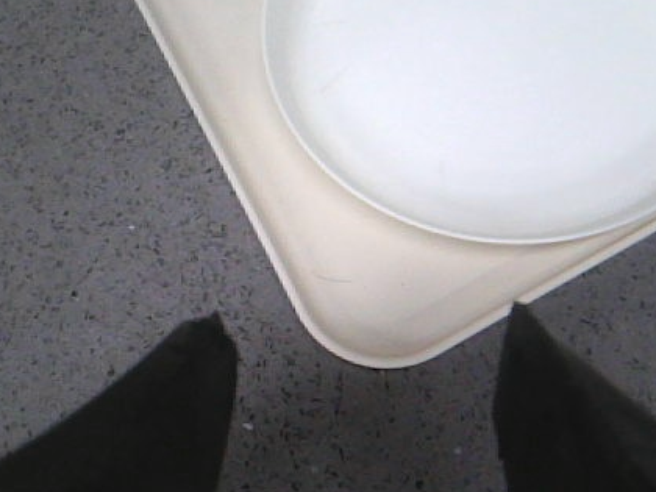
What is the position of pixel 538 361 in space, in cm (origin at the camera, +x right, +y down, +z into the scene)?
(3.0, 1.6, 10.8)

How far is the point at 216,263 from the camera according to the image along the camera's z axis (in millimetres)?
283

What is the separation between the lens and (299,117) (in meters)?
0.287

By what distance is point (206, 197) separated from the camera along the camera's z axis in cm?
29.3

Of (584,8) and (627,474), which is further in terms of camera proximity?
(584,8)

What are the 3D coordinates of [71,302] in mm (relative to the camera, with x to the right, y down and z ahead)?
(-92, 20, 284)

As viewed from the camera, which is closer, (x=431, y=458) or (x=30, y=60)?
(x=431, y=458)

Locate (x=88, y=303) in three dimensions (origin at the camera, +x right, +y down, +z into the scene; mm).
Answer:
(-86, 21, 283)

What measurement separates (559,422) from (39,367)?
22.2 centimetres

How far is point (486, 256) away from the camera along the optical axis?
270 mm

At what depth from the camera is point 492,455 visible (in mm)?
249

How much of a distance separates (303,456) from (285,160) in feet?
0.355

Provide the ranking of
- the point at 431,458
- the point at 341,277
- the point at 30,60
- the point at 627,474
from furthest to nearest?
the point at 30,60, the point at 341,277, the point at 431,458, the point at 627,474

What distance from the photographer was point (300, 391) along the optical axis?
26.3 cm

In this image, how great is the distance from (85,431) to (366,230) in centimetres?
20.1

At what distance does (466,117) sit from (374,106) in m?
0.036

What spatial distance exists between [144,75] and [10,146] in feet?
0.193

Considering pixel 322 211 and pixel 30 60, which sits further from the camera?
pixel 30 60

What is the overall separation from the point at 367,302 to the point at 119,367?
0.089 metres

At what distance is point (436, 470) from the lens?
0.817ft

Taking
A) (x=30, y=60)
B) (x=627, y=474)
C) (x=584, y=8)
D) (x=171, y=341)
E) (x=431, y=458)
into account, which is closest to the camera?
(x=627, y=474)

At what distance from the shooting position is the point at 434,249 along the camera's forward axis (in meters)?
0.273

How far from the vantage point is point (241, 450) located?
259 millimetres
